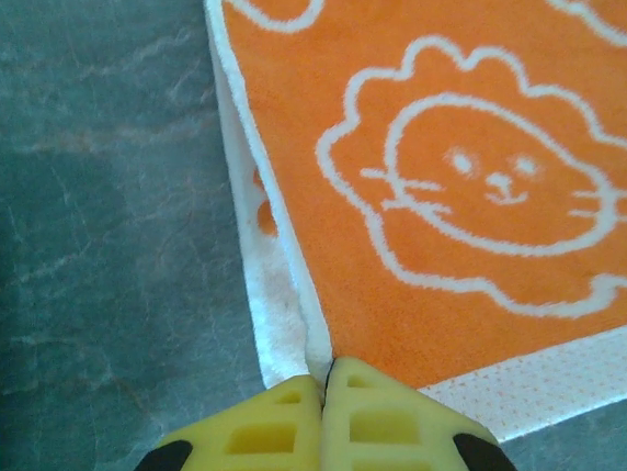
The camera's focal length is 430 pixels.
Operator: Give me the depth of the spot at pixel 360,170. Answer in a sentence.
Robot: The estimated depth of the spot at pixel 360,170 from the camera is 19.6 cm.
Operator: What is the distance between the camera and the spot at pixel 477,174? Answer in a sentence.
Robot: Relative to the camera, the spot at pixel 477,174 sits at a depth of 20.9 cm.
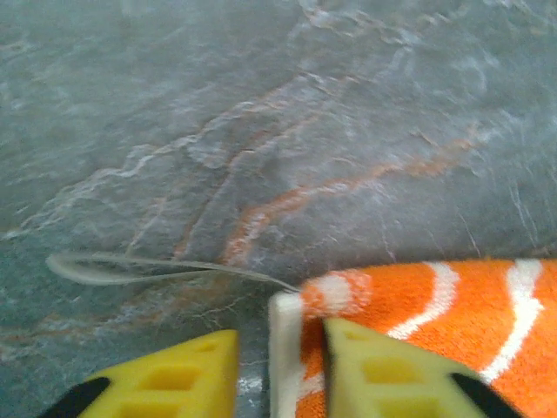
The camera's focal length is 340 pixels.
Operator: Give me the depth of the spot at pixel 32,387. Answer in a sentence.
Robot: The estimated depth of the spot at pixel 32,387 from the camera is 9.6 cm.
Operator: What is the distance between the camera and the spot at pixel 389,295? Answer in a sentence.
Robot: Relative to the camera, the spot at pixel 389,295 sits at a depth of 9.8 cm.
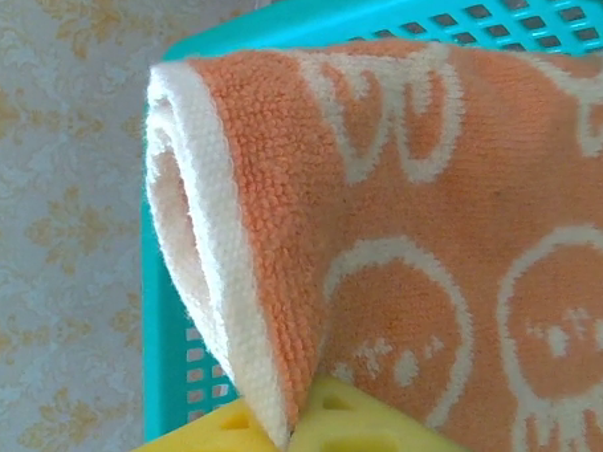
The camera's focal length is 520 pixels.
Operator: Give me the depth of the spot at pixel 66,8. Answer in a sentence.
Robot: The estimated depth of the spot at pixel 66,8 from the camera is 31.2 cm.
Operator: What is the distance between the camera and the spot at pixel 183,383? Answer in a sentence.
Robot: Relative to the camera, the spot at pixel 183,383 sits at a depth of 25.3 cm.
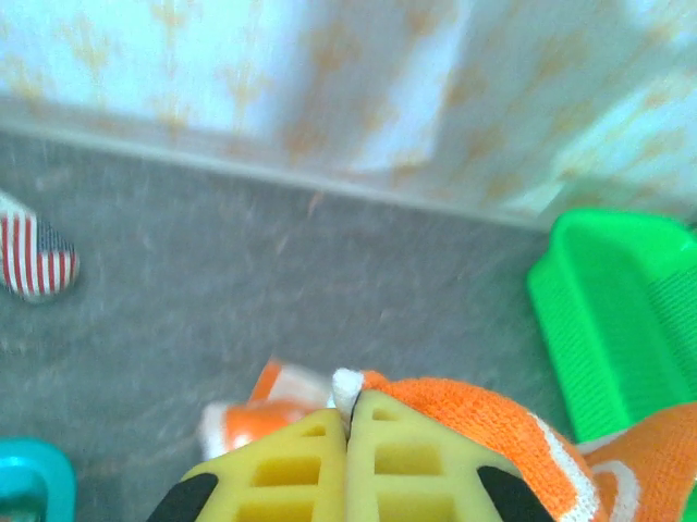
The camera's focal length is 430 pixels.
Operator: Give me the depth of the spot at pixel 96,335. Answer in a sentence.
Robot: The estimated depth of the spot at pixel 96,335 from the camera is 37.9 cm.
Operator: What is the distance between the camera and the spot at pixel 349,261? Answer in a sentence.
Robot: Relative to the camera, the spot at pixel 349,261 sits at a depth of 49.6 cm.
